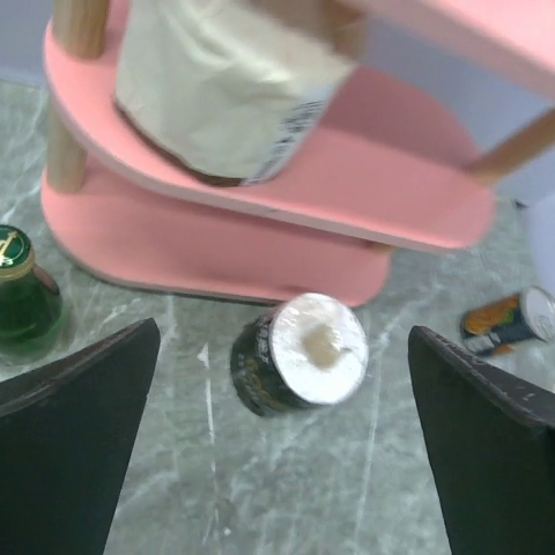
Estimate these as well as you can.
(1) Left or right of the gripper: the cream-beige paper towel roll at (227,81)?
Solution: Left.
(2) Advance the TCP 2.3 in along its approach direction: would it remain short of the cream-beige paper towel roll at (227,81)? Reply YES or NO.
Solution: YES.
